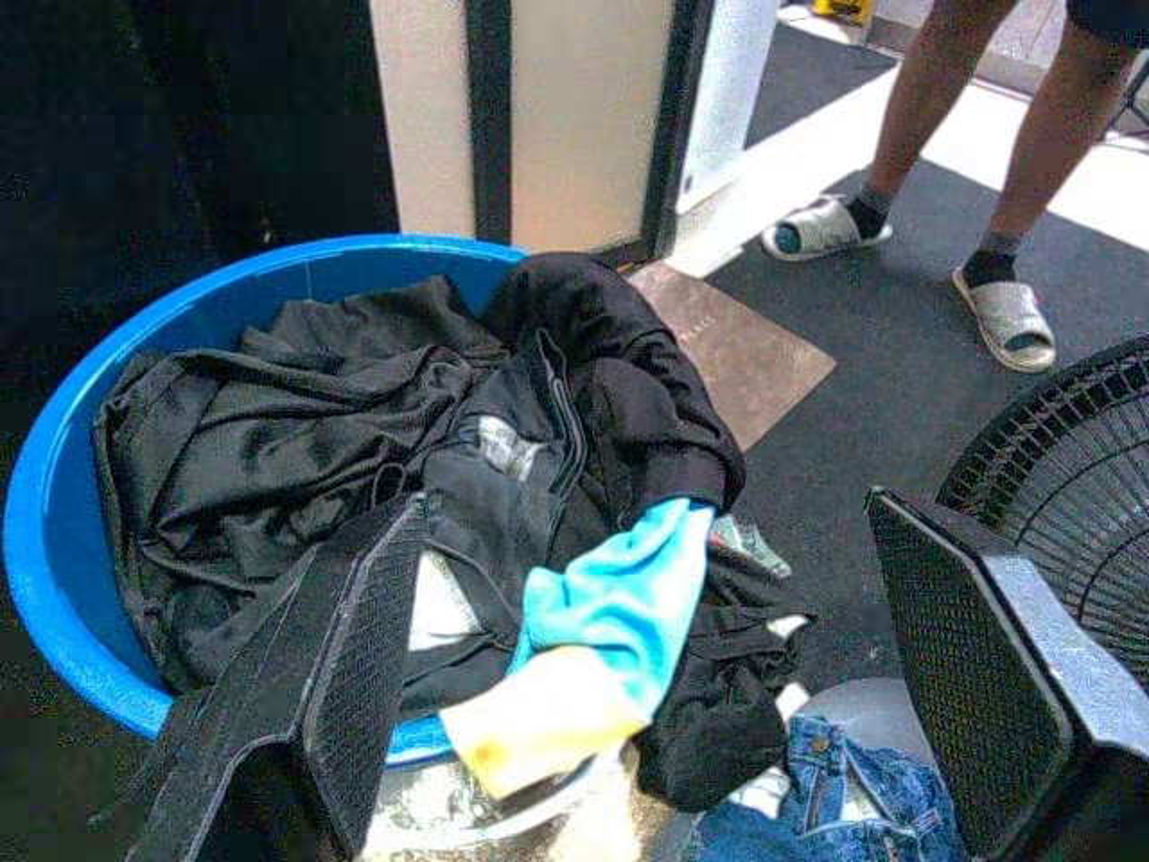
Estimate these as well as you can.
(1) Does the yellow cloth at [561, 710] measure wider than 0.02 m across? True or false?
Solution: true
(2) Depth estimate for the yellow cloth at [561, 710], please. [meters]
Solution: 0.262 m
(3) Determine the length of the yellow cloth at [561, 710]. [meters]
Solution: 0.060 m
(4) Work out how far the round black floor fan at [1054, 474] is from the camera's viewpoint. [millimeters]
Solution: 398 mm
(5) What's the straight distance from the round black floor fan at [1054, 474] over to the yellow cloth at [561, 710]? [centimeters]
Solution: 31.1 cm
